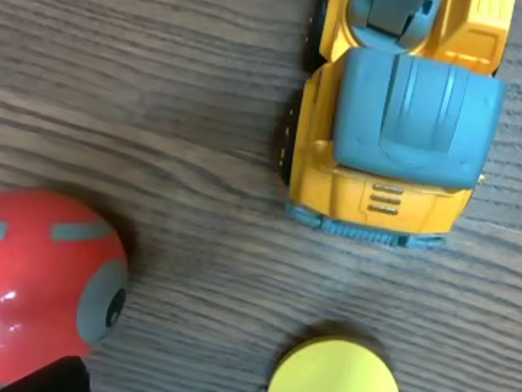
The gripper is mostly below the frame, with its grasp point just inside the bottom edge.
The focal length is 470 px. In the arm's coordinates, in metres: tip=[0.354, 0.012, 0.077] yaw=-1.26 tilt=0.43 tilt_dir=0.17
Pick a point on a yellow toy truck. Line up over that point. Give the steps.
Yellow toy truck: at (402, 98)
Spot straight below the gripper: (306, 296)
Gap right in the image ≈ 0.020 m
Gap up in the image ≈ 0.061 m
Image right, in the arm's axes = (cos(yaw), sin(yaw)) = (cos(-1.26), sin(-1.26)) = (0.306, -0.952)
Image up, in the arm's axes = (-sin(yaw), cos(yaw)) = (0.952, 0.306)
Move = gap right × image right + gap up × image up = 0.020 × (0.306, -0.952) + 0.061 × (0.952, 0.306) = (0.064, 0.000) m
Target = tip + move = (0.354, 0.012) + (0.064, 0.000) = (0.418, 0.012) m
Distance to move = √(0.064² + 0.000²) = 0.064 m
Lined up to begin with (within 0.02 m)? 0.064 ≥ 0.02, so no
